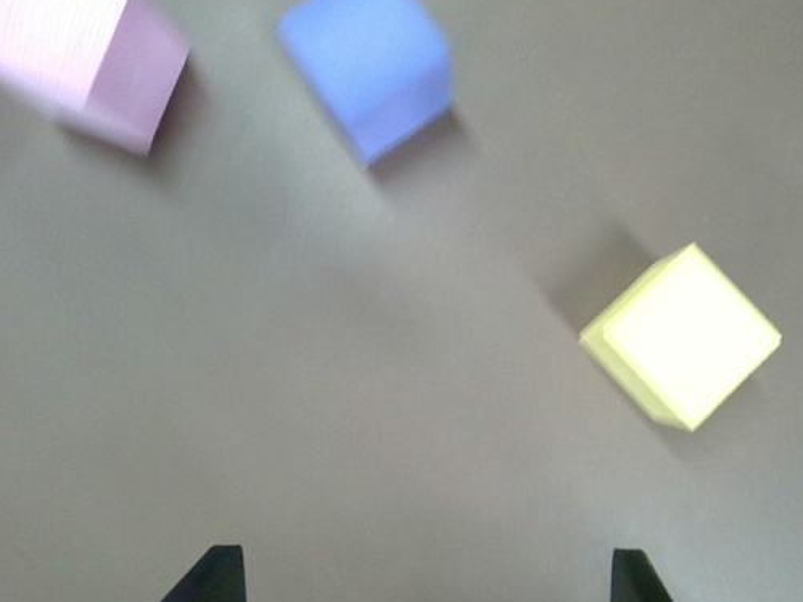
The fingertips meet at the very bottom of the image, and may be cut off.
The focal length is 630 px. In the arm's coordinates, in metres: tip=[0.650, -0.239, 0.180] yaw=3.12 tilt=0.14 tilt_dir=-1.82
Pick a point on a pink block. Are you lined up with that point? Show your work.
Pink block: pixel (70, 34)
Spot straight below the gripper: (439, 476)
Offset right in the picture ≈ -0.168 m
Offset up in the picture ≈ 0.218 m
Picture right, in the arm's axes = (cos(yaw), sin(yaw)) = (cos(3.12), sin(3.12)) = (-1.000, 0.022)
Picture up, in the arm's axes = (-sin(yaw), cos(yaw)) = (-0.022, -1.000)
Move = offset right × picture right + offset up × picture up = -0.168 × (-1.000, 0.022) + 0.218 × (-0.022, -1.000) = (0.163, -0.222) m
New position = tip + move = (0.650, -0.239) + (0.163, -0.222) = (0.813, -0.461) m
Distance to move = √(0.163² + (-0.222)²) = 0.275 m
Lined up (within 0.02 m)? 0.275 ≥ 0.02, so no
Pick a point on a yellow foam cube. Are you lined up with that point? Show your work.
Yellow foam cube: pixel (681, 337)
Spot straight below the gripper: (439, 476)
Offset right in the picture ≈ 0.114 m
Offset up in the picture ≈ 0.071 m
Picture right, in the arm's axes = (cos(yaw), sin(yaw)) = (cos(3.12), sin(3.12)) = (-1.000, 0.022)
Picture up, in the arm's axes = (-sin(yaw), cos(yaw)) = (-0.022, -1.000)
Move = offset right × picture right + offset up × picture up = 0.114 × (-1.000, 0.022) + 0.071 × (-0.022, -1.000) = (-0.116, -0.068) m
New position = tip + move = (0.650, -0.239) + (-0.116, -0.068) = (0.534, -0.307) m
Distance to move = √((-0.116)² + (-0.068)²) = 0.134 m
Lined up (within 0.02 m)? 0.134 ≥ 0.02, so no
